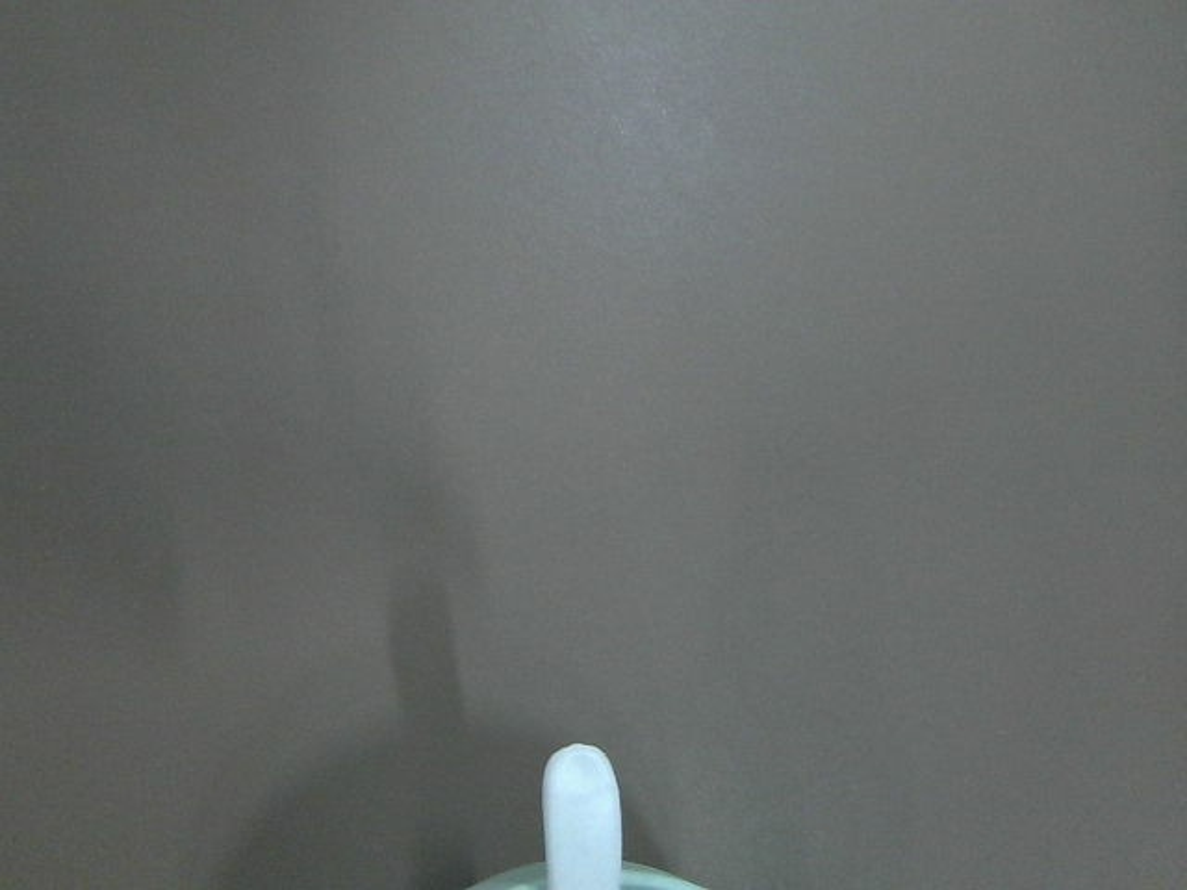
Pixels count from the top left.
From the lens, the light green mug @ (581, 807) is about 0.199 m away.
